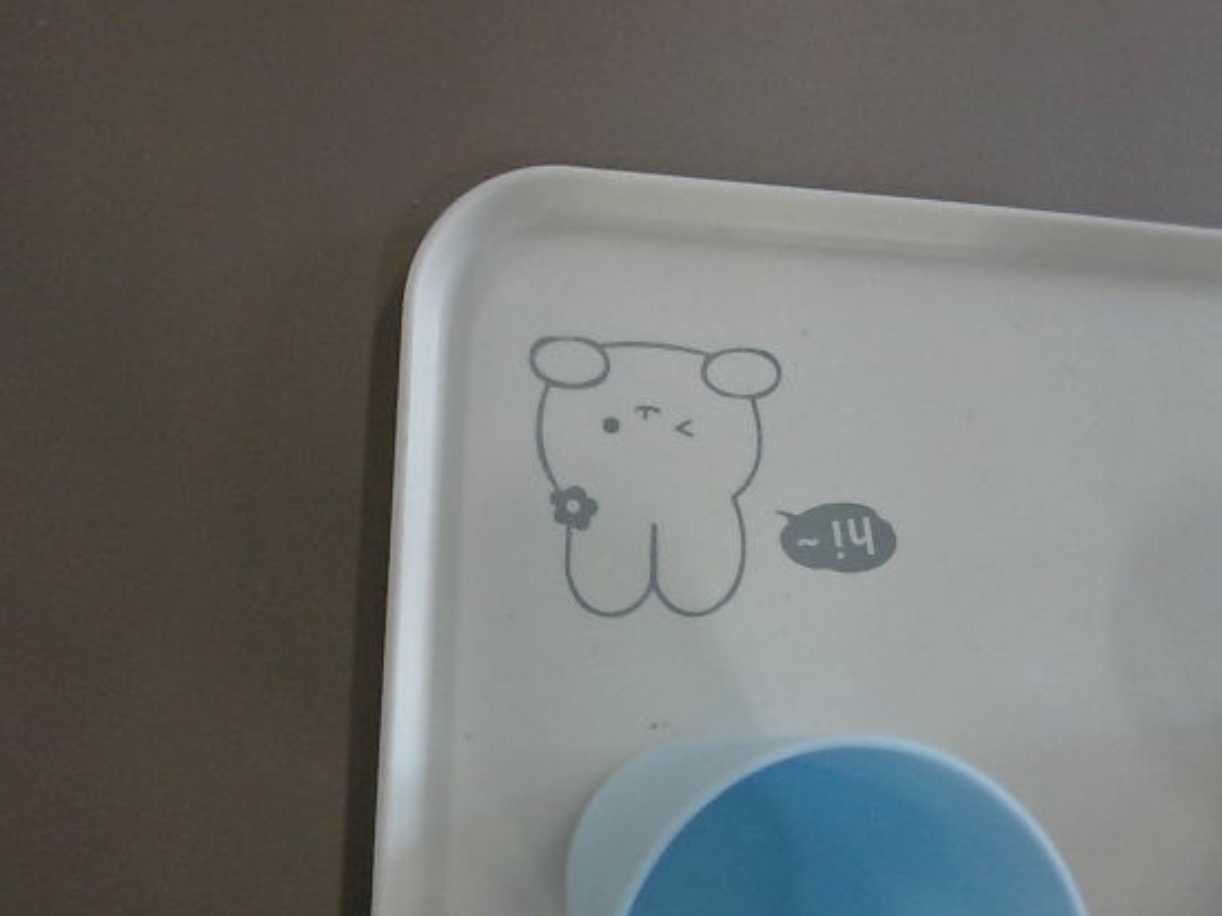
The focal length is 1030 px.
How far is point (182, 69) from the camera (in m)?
0.234
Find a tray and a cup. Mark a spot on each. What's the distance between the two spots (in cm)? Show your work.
Tray: at (766, 458), depth ≈ 24.2 cm
Cup: at (854, 850), depth ≈ 21.5 cm
Difference in the image plane ≈ 8.2 cm
Depth difference = 24.2 - 21.5 = 2.7 cm
Distance = √(difference in the image plane² + depth difference²) = √(8.2² + 2.7²) = 8.6 cm
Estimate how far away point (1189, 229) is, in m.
0.265
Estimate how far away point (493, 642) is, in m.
0.226
